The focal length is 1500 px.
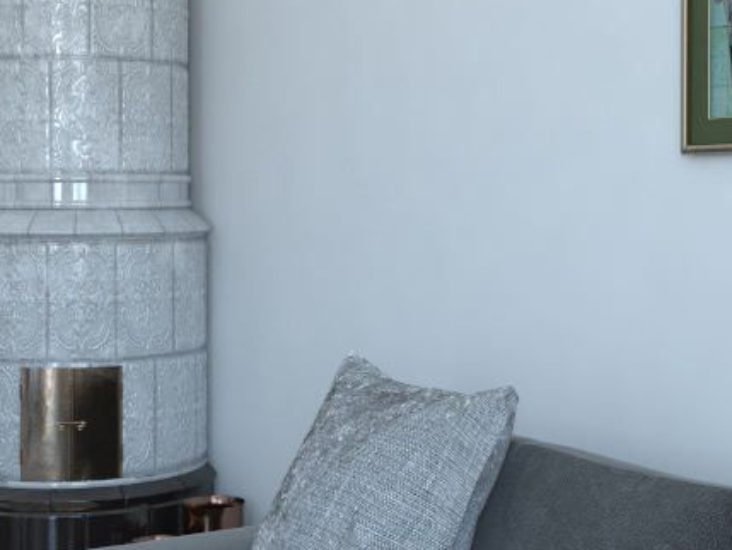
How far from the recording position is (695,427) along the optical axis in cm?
270

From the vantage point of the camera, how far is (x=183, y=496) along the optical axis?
4.32 meters

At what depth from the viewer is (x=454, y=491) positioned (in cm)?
243

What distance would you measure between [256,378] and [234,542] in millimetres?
1421

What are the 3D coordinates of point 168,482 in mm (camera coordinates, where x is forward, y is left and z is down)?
(4294, 547, 576)

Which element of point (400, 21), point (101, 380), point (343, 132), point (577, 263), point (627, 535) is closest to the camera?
point (627, 535)

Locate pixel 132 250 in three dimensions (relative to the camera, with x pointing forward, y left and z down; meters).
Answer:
(4.20, 0.64, -0.07)

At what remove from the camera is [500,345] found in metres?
3.23

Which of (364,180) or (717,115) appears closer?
(717,115)

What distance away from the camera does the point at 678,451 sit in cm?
274

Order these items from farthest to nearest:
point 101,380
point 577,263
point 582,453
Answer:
point 101,380 → point 577,263 → point 582,453

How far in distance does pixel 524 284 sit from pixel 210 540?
826mm

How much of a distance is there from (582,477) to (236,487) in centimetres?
215

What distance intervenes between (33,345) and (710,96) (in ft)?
7.25

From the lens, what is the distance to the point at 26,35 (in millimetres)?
4178

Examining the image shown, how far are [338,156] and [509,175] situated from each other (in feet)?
2.46

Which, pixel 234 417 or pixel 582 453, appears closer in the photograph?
pixel 582 453

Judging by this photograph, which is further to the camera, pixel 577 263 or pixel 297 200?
pixel 297 200

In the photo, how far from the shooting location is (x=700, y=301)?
8.77 ft

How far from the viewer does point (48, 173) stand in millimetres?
4188

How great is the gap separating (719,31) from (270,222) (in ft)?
5.97

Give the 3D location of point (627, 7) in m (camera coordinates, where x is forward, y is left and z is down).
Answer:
(2.82, -0.50, -0.51)

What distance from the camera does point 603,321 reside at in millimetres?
2919
